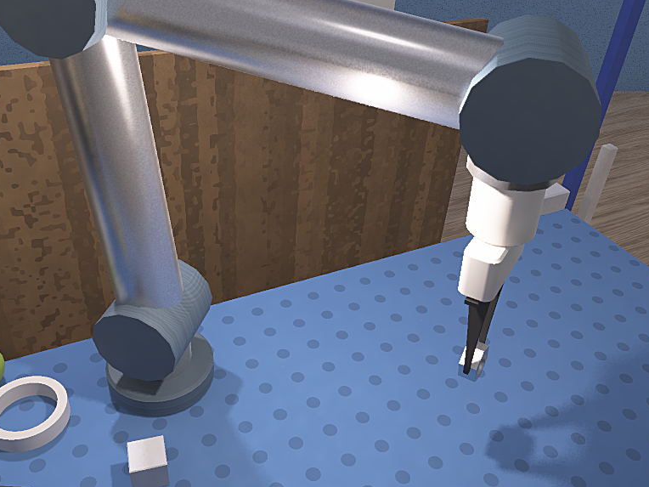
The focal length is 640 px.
[request] How far off is the nut @ [476, 362] from the block @ [148, 464]? Round it.
[reply] 0.38 m
[request] What's the camera's distance to pixel [227, 327]? Round it.
[reply] 0.96 m
[request] I'd like the distance from the camera to the block @ [148, 464]. Round it.
[reply] 0.72 m
[request] Camera distance of the nut @ [476, 362]? Round it.
[reply] 0.70 m
[request] how far away is pixel [322, 92] from the camera in this shot
Round it.
[reply] 0.56 m
[request] Roughly how far is pixel [165, 394] from pixel [310, 88] in the actual scene? Round it.
[reply] 0.45 m
[request] What's the distance between pixel [322, 92] and pixel [196, 263]? Round it.
[reply] 0.90 m
[request] Along the viewing direction, how far away is pixel [310, 88]? Round it.
[reply] 0.56 m
